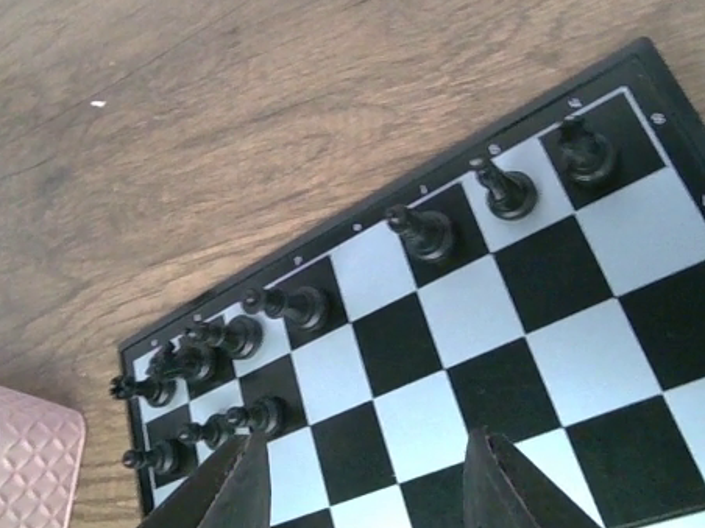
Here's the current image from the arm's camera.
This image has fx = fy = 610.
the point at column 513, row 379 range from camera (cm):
20
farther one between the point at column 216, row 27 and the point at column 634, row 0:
point at column 216, row 27
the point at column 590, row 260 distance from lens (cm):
20
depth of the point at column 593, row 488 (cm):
19
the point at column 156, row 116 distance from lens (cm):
37
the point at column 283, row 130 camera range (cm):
31
